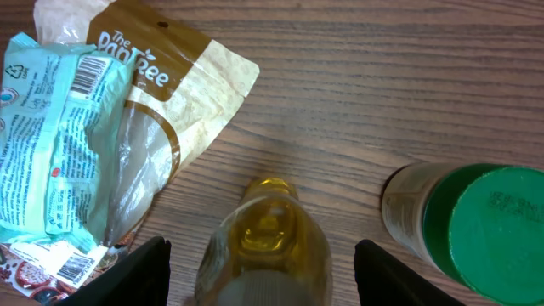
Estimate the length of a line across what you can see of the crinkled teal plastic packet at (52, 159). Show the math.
True size ≈ 12.0 cm
Edges: (38, 241), (72, 45)
Size in the image = √((72 - 38)² + (241 - 45)²) = 199 px
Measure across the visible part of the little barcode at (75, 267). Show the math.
True size ≈ 1.4 cm
Edges: (67, 261), (85, 274)
Size in the image = √((85 - 67)² + (274 - 261)²) = 22 px
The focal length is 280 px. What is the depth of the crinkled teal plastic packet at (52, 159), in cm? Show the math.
Distance from the camera = focal length × true size / size in the image = 280 × 12.0 / 199 = 16.9 cm
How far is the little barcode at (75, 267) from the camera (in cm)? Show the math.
Distance from the camera = focal length × true size / size in the image = 280 × 1.4 / 22 = 17.8 cm
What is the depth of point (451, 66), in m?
0.214
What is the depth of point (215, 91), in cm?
20.2
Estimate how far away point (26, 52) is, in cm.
16.7
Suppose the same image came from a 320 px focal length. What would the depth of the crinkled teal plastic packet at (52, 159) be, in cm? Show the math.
Distance from the camera = focal length × true size / size in the image = 320 × 12.0 / 199 = 19.3 cm
